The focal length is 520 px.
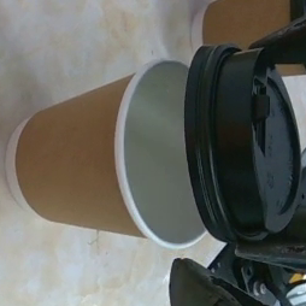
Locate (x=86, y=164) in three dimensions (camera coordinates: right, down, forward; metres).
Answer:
(-0.030, 0.005, 0.232)

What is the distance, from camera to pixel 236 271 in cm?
48.2

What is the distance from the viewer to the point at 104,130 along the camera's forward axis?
8.90 inches

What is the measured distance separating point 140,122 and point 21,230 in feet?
0.34

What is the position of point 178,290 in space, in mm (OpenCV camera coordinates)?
(7, 37, 142)

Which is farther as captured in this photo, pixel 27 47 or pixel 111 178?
pixel 27 47

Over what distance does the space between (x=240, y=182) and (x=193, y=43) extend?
0.26 metres

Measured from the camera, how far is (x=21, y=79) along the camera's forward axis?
297 millimetres

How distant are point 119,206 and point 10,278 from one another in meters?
0.09

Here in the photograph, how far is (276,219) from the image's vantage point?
232 mm

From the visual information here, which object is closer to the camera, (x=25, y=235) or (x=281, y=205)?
(x=281, y=205)

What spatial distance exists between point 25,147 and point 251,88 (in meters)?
0.12

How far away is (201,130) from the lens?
0.20 meters

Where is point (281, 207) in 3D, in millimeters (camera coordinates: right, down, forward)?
(53, 24, 240)

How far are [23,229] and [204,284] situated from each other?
184 mm

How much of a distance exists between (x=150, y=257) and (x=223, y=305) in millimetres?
276

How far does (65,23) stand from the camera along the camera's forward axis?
1.088 ft

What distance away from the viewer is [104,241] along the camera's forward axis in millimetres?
344

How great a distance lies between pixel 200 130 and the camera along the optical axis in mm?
204

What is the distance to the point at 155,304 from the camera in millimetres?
386
